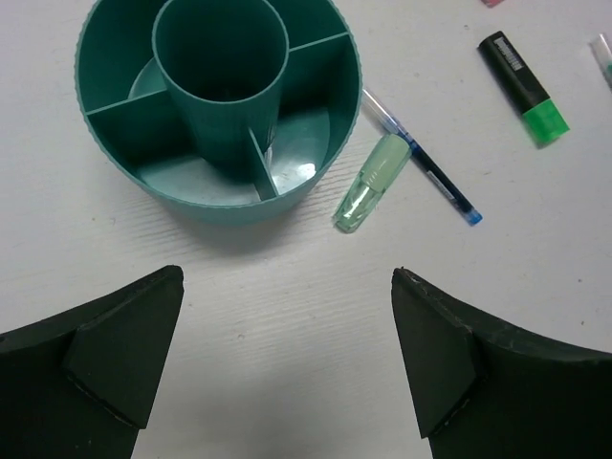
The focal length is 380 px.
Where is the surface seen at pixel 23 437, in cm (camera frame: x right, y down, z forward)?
(-5.1, 3.8, 6.9)

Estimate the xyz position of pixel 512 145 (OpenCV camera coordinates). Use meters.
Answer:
(0.185, -0.076, 0.322)

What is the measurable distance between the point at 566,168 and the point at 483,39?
0.136 metres

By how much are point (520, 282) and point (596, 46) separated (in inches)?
9.39

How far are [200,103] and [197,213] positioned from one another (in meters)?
0.062

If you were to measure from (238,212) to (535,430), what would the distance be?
0.163 metres

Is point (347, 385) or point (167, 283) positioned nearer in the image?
point (167, 283)

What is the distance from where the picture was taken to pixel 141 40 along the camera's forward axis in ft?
0.742

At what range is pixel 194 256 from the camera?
27.5 cm

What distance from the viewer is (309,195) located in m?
0.293

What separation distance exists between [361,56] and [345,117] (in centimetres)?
11.2

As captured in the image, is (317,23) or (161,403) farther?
(161,403)

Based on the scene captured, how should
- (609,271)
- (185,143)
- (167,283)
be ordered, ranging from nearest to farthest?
(167,283) → (185,143) → (609,271)

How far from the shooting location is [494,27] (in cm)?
33.6

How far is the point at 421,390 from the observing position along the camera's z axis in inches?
4.43

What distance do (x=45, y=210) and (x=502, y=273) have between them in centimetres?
35.4

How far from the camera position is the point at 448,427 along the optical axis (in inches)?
3.61

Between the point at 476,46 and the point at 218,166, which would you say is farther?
the point at 476,46

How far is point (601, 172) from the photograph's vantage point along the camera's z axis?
1.087ft

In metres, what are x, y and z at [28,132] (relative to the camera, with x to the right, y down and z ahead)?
(-0.197, -0.073, 0.270)

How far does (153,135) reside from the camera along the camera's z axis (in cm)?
22.9

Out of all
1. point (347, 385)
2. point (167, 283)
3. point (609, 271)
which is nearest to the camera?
point (167, 283)

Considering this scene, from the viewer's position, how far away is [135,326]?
4.28 inches
